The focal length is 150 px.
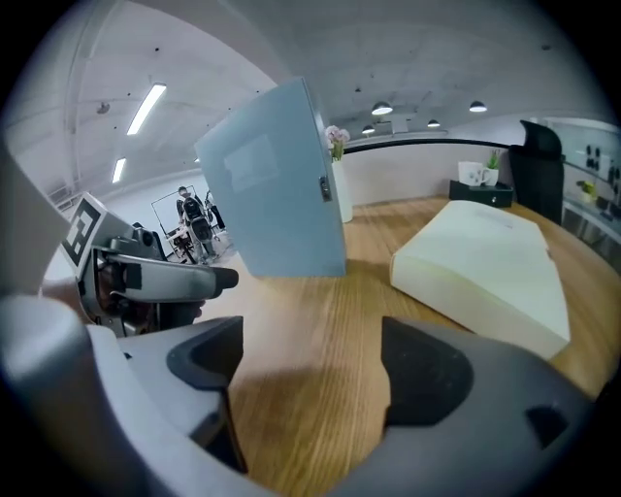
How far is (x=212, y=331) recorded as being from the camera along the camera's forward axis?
5.4 cm

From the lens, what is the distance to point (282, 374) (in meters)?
0.137

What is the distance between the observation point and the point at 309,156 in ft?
0.577

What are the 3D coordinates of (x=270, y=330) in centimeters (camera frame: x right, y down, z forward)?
(-6.0, 12.9, 19.8)

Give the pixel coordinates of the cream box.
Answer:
[486, 268]

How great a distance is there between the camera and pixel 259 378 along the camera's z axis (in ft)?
0.443

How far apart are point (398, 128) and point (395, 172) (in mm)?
6319

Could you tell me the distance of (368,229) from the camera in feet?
1.337

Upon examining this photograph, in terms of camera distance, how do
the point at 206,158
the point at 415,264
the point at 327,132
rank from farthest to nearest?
the point at 327,132 → the point at 206,158 → the point at 415,264

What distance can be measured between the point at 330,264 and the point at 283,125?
22.8 cm

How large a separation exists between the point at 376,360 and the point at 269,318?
0.167 meters

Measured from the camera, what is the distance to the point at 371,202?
2.044ft

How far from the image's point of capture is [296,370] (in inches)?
5.46

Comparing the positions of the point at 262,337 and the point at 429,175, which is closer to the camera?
the point at 262,337

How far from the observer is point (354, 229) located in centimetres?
42.8

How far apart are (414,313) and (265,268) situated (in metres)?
0.288

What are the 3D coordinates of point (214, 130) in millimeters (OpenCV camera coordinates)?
(-163, -197, 186)
